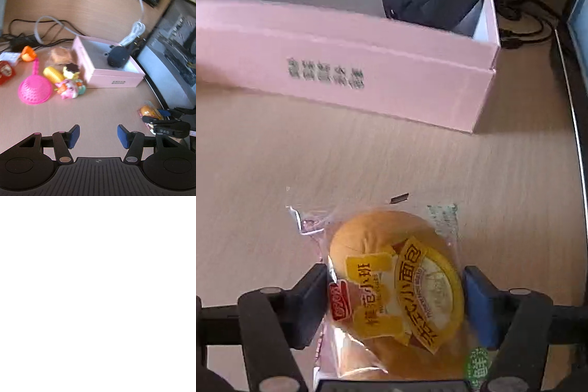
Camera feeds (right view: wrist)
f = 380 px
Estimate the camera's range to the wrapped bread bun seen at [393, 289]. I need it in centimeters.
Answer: 12.2
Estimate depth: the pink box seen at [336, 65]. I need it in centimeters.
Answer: 22.4
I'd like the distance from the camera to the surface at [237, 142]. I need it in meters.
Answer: 0.220
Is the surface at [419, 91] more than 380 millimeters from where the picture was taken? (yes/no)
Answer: No.
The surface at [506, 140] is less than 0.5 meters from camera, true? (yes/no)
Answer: Yes.
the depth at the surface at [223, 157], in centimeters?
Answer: 21.3
